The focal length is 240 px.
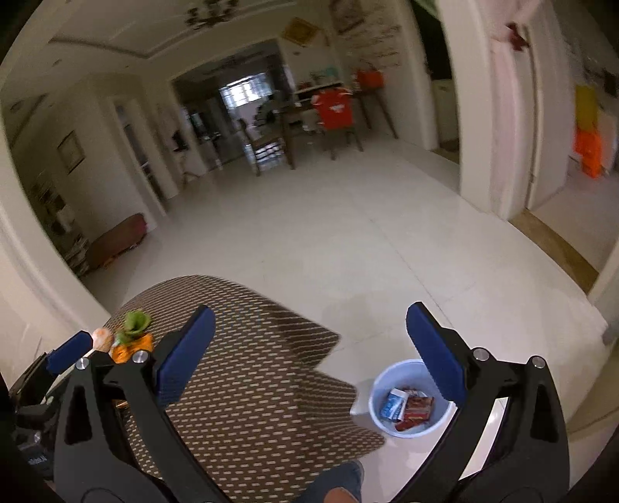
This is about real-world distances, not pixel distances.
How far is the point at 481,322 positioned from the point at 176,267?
92.40 inches

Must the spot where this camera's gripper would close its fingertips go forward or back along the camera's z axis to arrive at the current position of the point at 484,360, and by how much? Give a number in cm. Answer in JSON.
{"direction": "back", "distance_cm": 7.0}

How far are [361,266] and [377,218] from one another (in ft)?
1.625

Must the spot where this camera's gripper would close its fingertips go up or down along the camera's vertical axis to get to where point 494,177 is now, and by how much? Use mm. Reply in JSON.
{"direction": "up", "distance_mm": 471}

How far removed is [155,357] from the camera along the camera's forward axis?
0.065 meters

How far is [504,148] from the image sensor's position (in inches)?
41.58

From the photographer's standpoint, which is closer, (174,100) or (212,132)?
(174,100)

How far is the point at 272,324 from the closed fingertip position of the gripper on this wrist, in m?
0.218

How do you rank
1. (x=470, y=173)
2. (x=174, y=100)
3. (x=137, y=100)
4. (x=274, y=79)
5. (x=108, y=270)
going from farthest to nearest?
(x=274, y=79) > (x=174, y=100) > (x=137, y=100) > (x=108, y=270) > (x=470, y=173)

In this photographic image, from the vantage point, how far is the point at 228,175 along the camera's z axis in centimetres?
368.5

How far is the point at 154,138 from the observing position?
3.349 meters

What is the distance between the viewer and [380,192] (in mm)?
1998

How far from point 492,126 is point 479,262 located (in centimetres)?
84.7

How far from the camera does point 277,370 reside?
10.35 inches

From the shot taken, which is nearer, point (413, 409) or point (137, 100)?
point (413, 409)

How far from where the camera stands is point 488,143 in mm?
1131

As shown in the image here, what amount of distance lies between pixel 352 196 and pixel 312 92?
2.939m

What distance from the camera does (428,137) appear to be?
238.4 centimetres

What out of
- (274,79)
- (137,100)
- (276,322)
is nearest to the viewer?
(276,322)

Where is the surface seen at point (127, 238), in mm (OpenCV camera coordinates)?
(-2453, -24, 2550)

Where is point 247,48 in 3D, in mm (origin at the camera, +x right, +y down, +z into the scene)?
(-1171, -3635, 3325)

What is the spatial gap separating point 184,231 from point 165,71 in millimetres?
3349

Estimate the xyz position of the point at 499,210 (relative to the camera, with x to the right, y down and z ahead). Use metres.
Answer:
(1.387, -0.219, 1.336)

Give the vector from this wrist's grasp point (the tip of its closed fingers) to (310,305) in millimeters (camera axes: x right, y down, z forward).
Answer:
(0, 321, 1162)

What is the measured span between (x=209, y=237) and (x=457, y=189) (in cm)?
234.7

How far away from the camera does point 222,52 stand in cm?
314.6

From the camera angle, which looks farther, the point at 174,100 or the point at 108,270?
the point at 174,100
